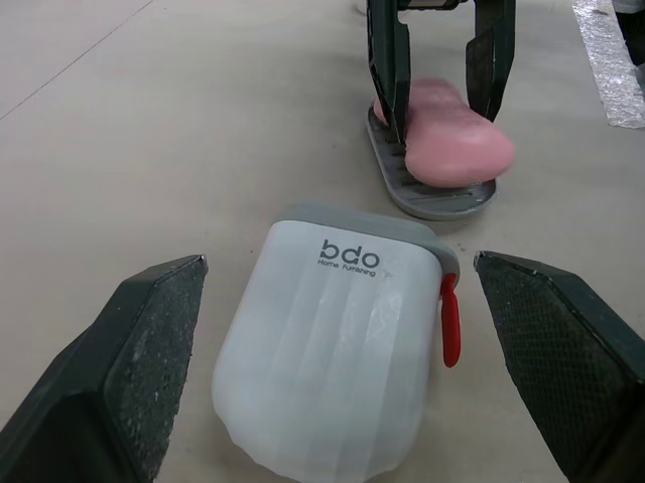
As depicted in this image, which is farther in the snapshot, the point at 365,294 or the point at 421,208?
the point at 421,208

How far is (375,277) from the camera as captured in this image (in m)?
0.122

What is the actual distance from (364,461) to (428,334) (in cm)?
3.9

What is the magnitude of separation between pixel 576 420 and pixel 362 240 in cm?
7.8

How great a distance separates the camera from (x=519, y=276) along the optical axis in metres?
0.082

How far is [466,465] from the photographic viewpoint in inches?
4.53

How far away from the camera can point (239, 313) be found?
12.2 cm

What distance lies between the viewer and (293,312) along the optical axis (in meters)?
0.116

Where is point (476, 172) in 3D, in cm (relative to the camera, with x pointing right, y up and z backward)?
(6.4, 2.8, -16.3)

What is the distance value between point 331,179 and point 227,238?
61mm

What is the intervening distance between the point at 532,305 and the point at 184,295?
0.238ft

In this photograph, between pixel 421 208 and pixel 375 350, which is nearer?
pixel 375 350

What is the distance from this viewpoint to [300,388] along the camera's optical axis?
10.3 centimetres

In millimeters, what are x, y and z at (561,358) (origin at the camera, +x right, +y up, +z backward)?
(43, -21, -69)

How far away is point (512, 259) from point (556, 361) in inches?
1.00

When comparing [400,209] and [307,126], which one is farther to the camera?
[307,126]

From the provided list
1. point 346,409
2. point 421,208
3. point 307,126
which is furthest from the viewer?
point 307,126

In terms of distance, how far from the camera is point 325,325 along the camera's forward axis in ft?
0.370

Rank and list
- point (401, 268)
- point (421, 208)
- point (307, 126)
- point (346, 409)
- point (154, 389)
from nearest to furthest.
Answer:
point (154, 389) → point (346, 409) → point (401, 268) → point (421, 208) → point (307, 126)

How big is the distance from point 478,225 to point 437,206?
20mm

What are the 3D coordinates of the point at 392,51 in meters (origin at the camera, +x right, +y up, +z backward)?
(0.030, 0.081, -0.167)

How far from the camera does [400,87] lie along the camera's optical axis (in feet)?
0.556

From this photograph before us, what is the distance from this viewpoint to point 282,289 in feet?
0.398
